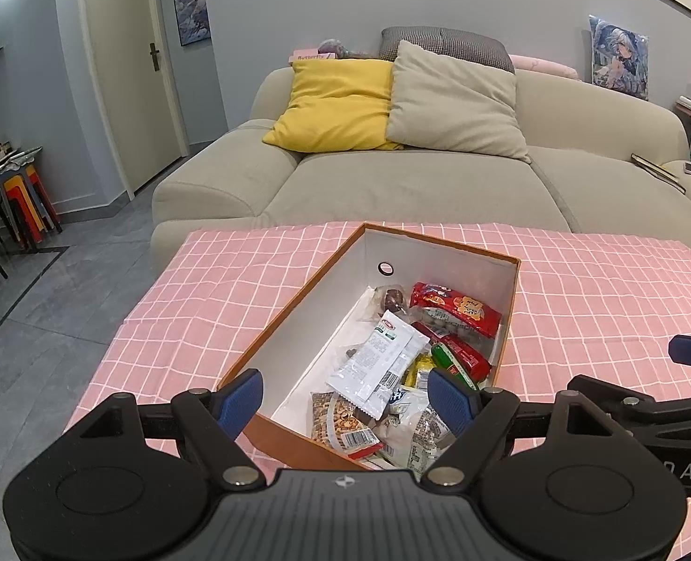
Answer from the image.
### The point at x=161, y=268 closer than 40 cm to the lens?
No.

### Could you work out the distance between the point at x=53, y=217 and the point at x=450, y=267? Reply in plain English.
262.1 cm or so.

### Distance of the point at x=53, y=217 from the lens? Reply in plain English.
I'd estimate 179.3 cm.

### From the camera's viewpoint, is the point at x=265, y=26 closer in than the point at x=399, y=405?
No.

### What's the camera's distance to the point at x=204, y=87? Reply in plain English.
That's 228.9 cm.

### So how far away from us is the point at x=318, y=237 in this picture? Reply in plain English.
The depth is 65.4 cm.

